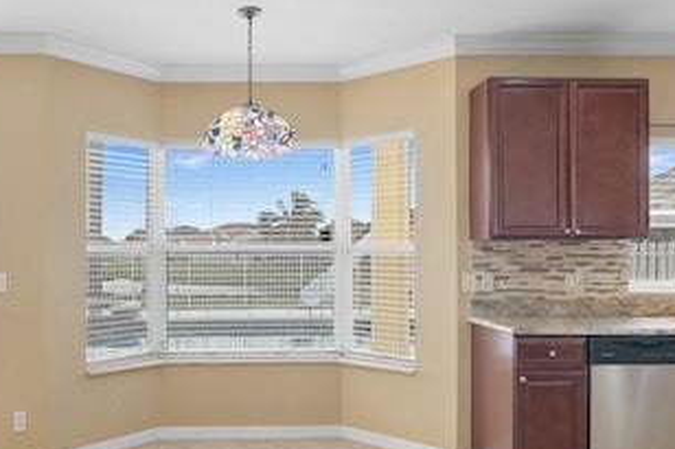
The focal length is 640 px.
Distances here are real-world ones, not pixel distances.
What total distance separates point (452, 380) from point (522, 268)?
84 cm

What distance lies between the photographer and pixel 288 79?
15.2 ft

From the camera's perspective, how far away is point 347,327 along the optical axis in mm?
4711

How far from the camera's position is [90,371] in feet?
13.2

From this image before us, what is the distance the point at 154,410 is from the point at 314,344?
1254 millimetres

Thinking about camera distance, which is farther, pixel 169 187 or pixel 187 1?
pixel 169 187

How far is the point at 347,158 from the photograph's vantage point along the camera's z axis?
473cm

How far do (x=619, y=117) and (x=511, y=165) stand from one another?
673mm

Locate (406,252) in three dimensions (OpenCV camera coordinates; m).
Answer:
(0.44, 0.20, 4.49)

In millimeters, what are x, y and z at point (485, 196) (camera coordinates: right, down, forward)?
(854, -163, 3998)

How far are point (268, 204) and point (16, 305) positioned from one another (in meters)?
1.86

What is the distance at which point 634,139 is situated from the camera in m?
4.04

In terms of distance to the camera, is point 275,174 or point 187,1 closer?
point 187,1

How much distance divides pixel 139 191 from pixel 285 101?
1.24 metres

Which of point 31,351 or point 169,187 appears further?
point 169,187

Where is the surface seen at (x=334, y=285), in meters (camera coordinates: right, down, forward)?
(-0.05, 0.46, 4.72)

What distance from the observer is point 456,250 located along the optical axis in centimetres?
423

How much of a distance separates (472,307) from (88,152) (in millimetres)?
2717

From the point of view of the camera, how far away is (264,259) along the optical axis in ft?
15.2

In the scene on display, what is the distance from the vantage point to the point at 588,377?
3656mm

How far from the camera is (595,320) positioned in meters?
4.06
